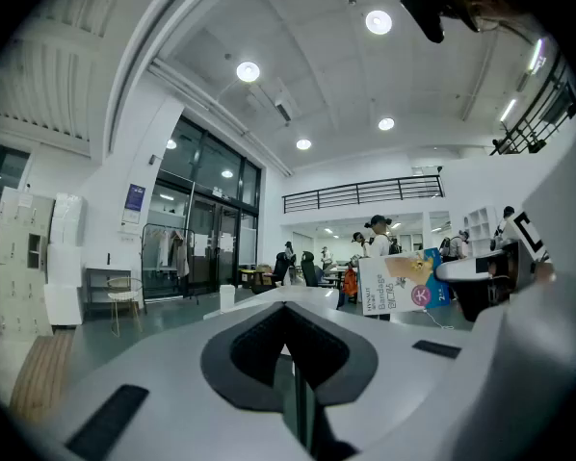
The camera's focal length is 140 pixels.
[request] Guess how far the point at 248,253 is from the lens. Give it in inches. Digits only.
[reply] 180.2
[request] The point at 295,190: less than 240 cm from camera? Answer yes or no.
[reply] no
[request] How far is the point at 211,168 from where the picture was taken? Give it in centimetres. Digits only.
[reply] 344.0
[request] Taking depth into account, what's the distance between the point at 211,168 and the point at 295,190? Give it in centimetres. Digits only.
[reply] 340.6
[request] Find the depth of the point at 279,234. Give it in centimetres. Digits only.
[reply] 570.4
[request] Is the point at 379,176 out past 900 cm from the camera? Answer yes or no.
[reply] no
